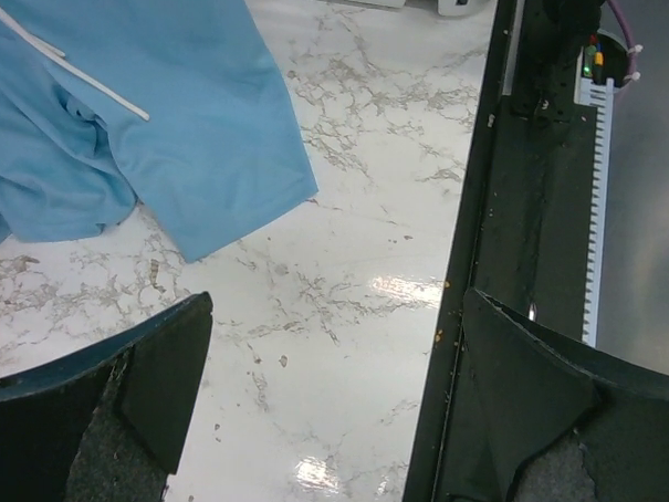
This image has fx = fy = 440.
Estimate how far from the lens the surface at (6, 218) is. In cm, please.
Approximately 45.0 centimeters.
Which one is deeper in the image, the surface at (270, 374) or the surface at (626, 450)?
Farther: the surface at (270, 374)
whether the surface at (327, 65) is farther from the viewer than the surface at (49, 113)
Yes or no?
Yes
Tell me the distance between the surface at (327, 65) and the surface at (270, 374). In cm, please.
Close to 36.9 centimeters.
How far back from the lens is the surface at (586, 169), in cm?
I'd estimate 47.8 centimeters.
